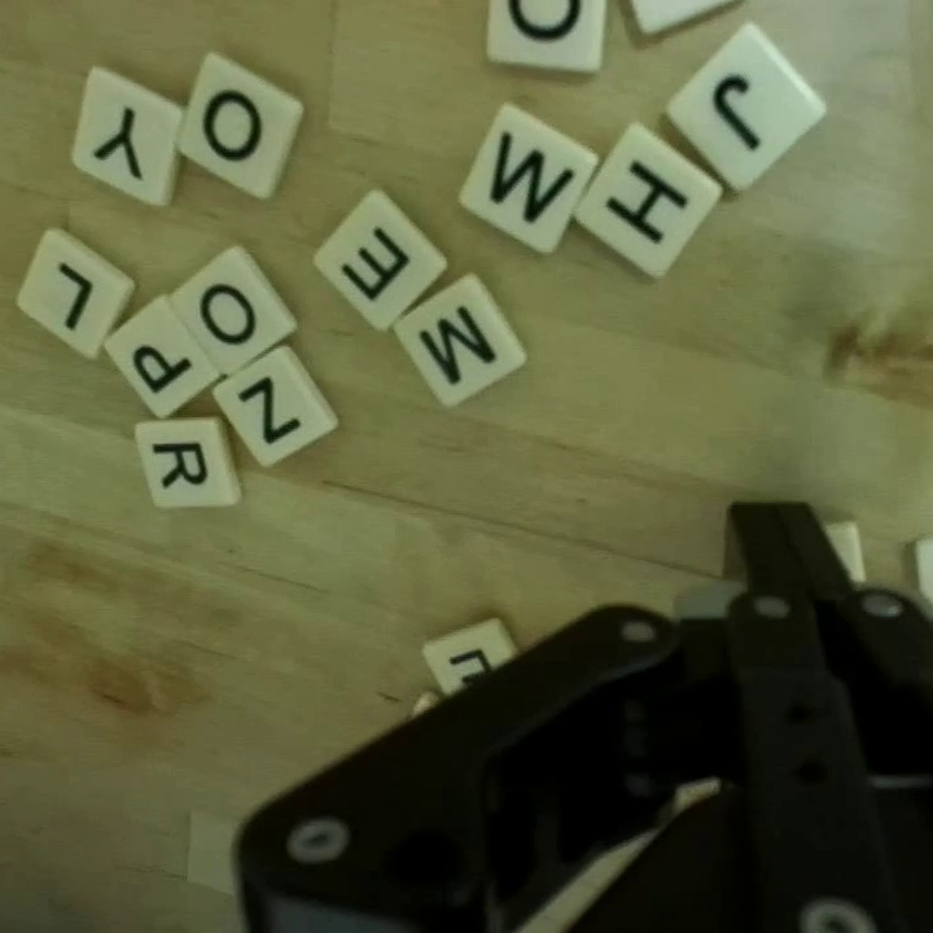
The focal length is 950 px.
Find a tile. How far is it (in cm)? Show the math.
Position in the image: (382, 263)
Edge pixels: (342, 224), (417, 299)
Apparent size = sqrt((417 - 342)^2 + (299 - 224)^2) = 106 px
Physical size ≈ 1.9 cm
Depth = focal length * physical size / apparent size = 950 * 1.9 / 106 = 17.0 cm
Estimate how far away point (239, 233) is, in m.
0.180
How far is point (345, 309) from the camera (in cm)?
18.1
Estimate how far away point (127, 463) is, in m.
0.202
